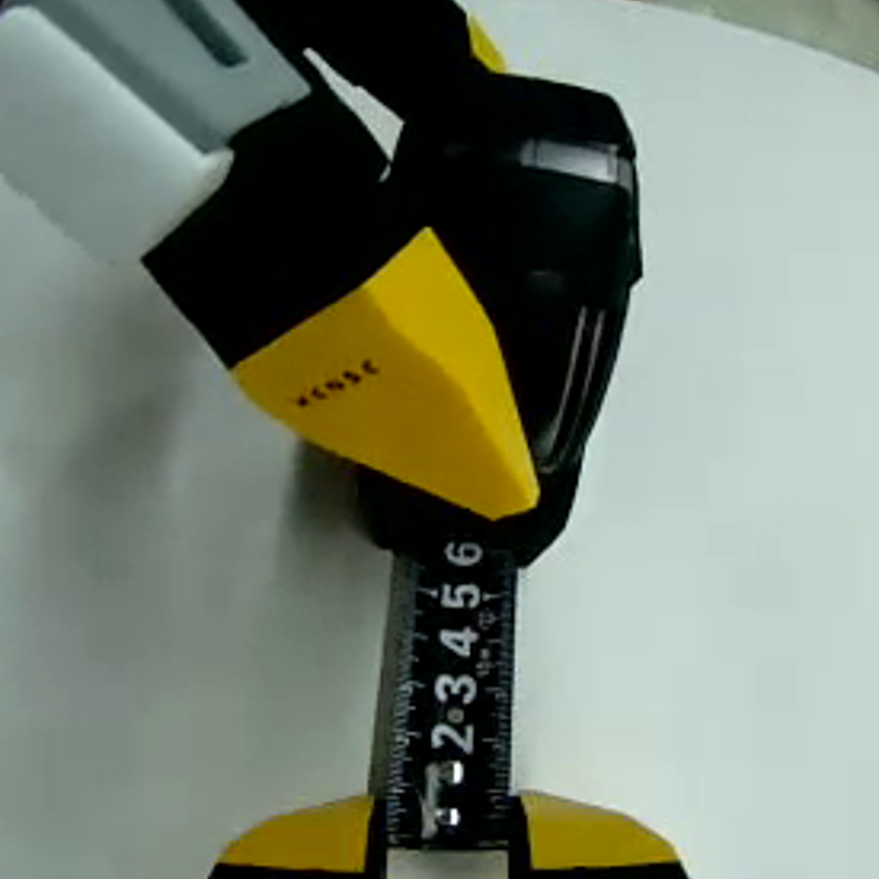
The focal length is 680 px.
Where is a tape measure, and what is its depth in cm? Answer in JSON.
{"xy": [449, 698], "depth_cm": 12.4}
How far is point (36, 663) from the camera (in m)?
0.134
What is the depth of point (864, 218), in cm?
24.4
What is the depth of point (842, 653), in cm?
14.9
